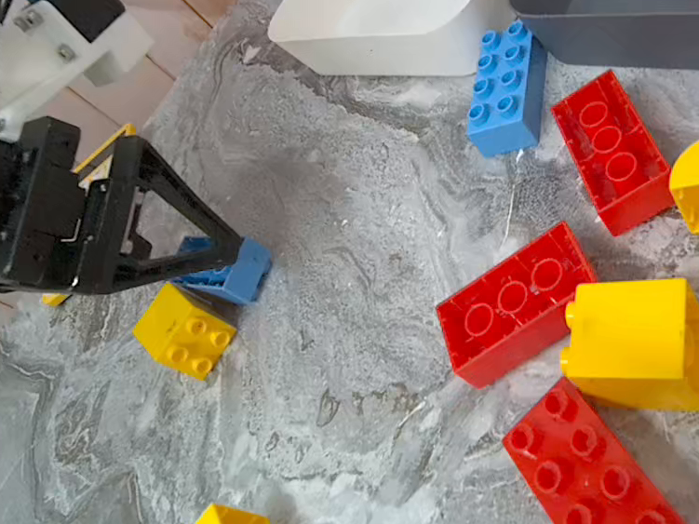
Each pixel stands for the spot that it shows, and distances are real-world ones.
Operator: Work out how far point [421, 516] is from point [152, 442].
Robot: 18.9 cm
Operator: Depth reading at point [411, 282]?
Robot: 30.8 cm
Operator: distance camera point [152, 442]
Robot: 38.6 cm
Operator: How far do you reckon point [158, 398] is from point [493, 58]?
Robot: 26.2 cm
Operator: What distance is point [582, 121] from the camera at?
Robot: 25.4 cm
